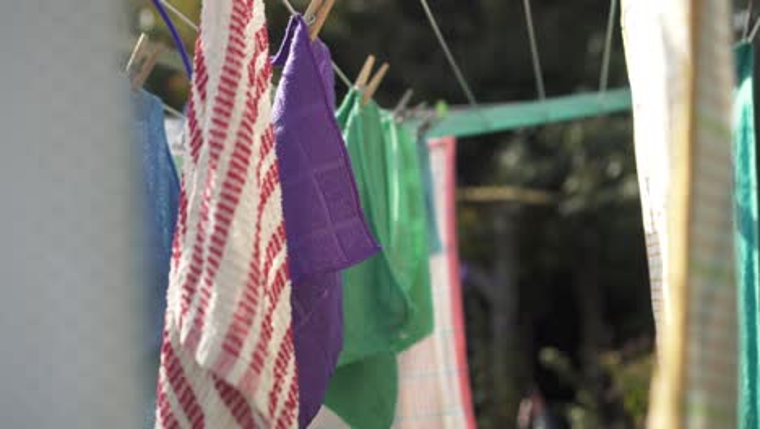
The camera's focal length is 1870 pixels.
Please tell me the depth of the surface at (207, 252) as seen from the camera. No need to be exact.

around 1.9 meters

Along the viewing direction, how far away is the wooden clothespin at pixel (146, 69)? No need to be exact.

around 2.3 meters

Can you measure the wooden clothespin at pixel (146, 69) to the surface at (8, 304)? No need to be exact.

around 0.6 meters

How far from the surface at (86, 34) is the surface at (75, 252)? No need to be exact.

around 0.2 meters

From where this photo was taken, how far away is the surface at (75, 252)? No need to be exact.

around 1.8 meters

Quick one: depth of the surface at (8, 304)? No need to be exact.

around 1.9 meters

